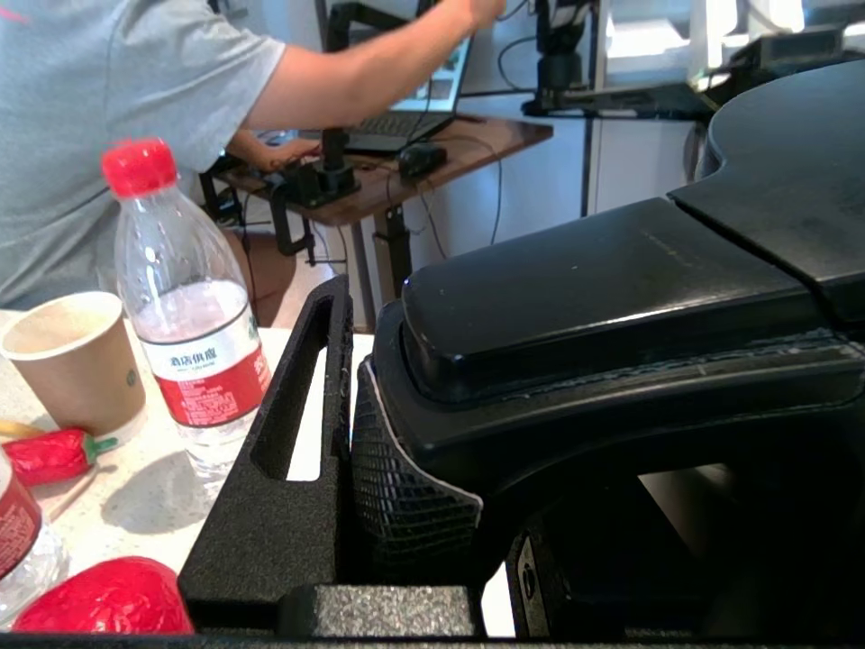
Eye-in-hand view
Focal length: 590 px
**What's the range from the camera to the tan paper cup at (74, 360)?**
Around 0.371 meters.

**Actual length of the tan paper cup at (74, 360), please.**
Around 0.100 meters.

